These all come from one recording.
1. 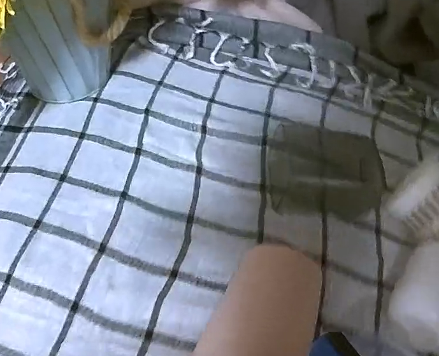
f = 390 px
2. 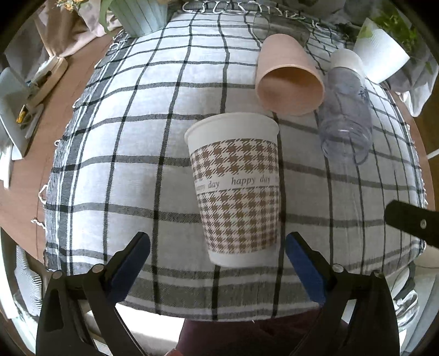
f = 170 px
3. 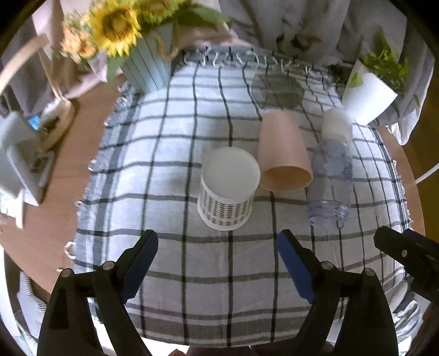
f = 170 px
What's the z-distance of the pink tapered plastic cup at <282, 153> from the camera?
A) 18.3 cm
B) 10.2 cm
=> A
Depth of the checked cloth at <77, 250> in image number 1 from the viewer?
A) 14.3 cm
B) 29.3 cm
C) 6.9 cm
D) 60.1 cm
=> B
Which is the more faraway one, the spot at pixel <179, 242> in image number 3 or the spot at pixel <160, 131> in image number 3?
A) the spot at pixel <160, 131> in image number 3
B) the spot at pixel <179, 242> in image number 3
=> A
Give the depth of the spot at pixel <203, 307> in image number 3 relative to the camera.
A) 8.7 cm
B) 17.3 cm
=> B
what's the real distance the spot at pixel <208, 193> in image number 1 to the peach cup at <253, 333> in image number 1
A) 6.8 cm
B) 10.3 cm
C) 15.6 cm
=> C
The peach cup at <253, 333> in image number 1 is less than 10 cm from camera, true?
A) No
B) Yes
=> A
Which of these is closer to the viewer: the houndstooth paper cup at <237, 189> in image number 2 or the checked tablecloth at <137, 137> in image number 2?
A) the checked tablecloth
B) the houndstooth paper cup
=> B
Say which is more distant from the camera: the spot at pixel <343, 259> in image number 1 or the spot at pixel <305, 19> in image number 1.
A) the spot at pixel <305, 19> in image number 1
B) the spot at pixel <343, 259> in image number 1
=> A
